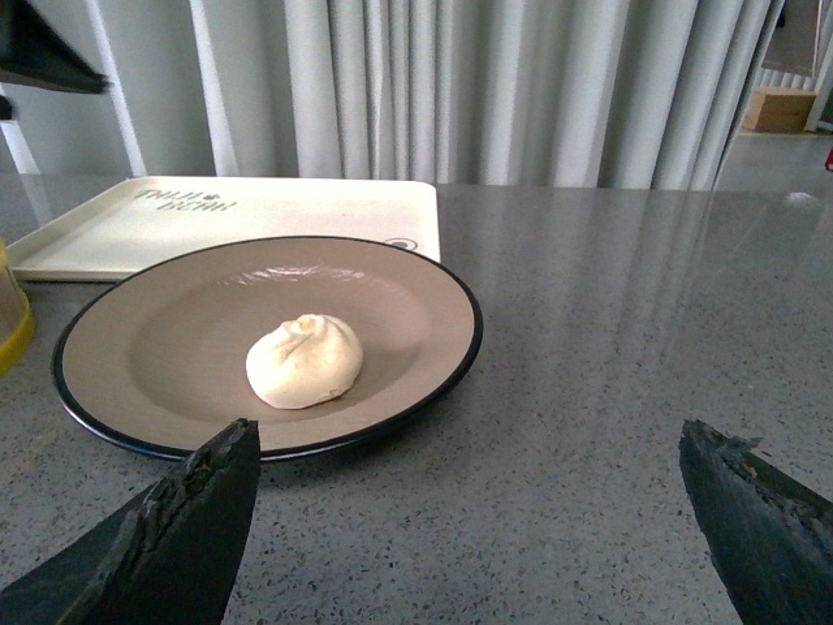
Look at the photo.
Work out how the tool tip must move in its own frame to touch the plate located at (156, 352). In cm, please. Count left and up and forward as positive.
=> [15.6, -9.2, 16.6]
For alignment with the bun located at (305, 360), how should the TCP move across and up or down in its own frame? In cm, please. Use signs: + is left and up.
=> [6.2, -7.1]
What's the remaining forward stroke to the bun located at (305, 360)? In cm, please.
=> 12.8
